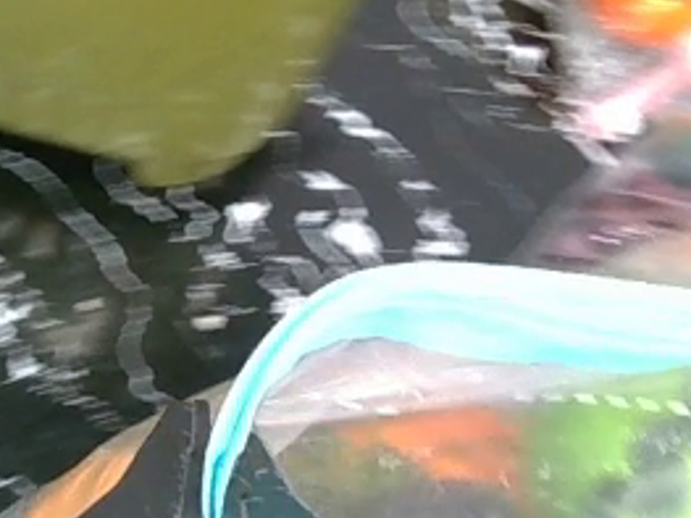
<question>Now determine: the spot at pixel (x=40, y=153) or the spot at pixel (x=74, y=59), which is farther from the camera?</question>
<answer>spot at pixel (x=40, y=153)</answer>
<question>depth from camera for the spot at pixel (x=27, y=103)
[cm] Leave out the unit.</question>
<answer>37.5</answer>
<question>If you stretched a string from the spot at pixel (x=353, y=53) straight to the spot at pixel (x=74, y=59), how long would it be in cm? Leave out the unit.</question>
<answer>18.8</answer>
